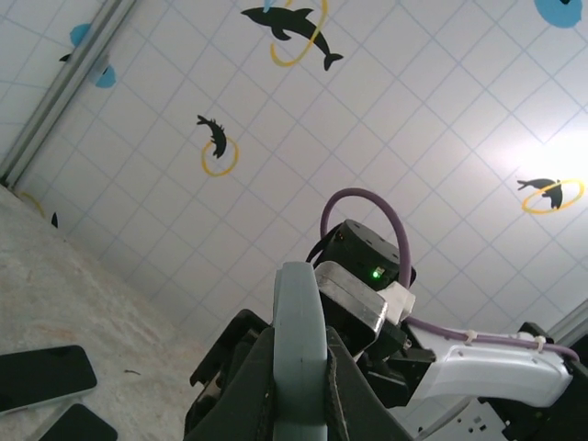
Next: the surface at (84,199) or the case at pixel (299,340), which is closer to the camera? the case at pixel (299,340)
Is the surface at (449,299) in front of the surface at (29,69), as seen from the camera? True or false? false
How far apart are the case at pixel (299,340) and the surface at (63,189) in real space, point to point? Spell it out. seventy-nine centimetres
